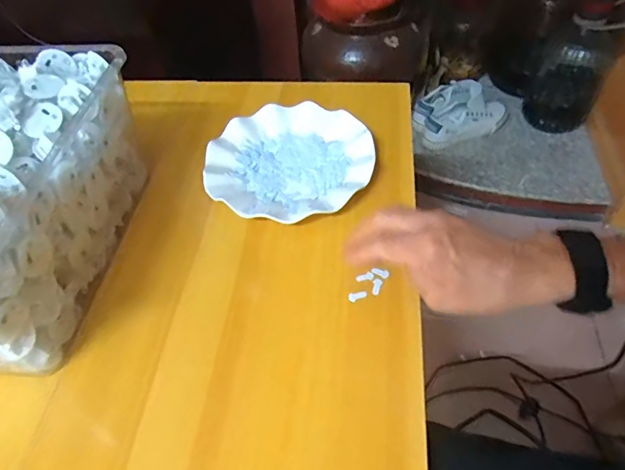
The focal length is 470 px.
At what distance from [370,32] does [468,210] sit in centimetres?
48.8

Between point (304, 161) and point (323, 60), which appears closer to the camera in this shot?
point (304, 161)

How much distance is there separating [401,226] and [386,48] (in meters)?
0.883

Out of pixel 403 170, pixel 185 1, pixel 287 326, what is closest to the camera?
pixel 287 326

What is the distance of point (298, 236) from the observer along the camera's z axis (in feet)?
1.537

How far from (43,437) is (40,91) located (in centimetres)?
29.0

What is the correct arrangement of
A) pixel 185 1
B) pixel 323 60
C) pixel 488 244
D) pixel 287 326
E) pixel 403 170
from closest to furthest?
1. pixel 488 244
2. pixel 287 326
3. pixel 403 170
4. pixel 323 60
5. pixel 185 1

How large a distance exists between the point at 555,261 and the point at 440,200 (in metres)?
0.859

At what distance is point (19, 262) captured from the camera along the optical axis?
336 millimetres

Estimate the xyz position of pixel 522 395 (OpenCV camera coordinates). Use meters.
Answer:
(0.381, 0.290, 0.847)

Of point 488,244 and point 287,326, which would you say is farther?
point 287,326

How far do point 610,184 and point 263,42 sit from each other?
3.119 ft

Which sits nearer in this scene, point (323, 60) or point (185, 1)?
point (323, 60)

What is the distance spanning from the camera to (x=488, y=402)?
0.866 m

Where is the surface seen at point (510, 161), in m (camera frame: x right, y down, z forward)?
(0.490, -0.181, 1.158)

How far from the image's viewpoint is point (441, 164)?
116.7cm

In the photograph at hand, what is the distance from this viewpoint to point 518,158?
45.92 inches

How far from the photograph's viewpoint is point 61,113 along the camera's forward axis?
0.394 meters

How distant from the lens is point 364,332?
40.0cm

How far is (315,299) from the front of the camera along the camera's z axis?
421 mm

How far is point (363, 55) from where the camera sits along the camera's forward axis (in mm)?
1104

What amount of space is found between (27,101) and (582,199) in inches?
43.59

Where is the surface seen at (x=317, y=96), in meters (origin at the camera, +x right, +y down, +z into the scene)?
(0.007, -0.186, 0.629)
